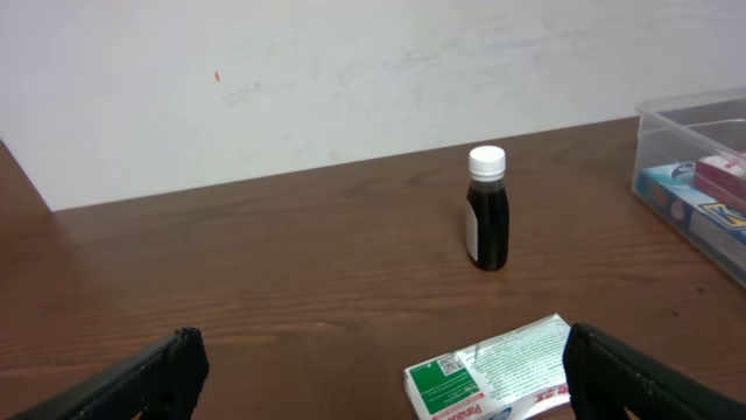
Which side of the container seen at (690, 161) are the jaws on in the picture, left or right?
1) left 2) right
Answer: 1
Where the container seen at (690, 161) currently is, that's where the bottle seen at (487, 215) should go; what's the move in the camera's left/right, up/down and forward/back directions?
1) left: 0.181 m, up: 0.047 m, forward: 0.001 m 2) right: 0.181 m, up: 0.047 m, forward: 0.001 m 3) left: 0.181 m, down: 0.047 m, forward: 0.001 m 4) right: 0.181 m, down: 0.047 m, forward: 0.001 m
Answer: 2
